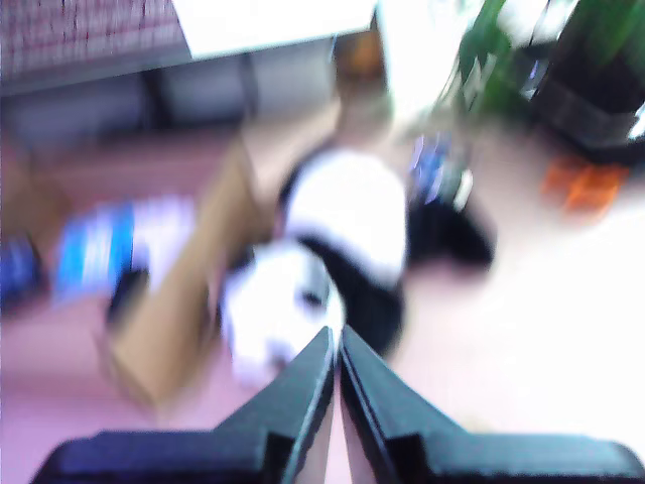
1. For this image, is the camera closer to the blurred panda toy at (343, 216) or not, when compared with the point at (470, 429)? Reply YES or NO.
NO
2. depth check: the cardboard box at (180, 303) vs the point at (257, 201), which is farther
Of the cardboard box at (180, 303) and the point at (257, 201), the one sitting further away is the point at (257, 201).
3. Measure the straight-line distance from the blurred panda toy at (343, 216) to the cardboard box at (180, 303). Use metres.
distance from the blurred panda toy at (343, 216) to the cardboard box at (180, 303) is roughly 0.111 metres
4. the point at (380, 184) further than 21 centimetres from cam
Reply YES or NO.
YES
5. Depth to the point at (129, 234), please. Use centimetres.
Along the camera's viewing axis, the point at (129, 234) is 40.2 centimetres out.
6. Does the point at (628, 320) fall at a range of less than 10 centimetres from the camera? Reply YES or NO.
NO
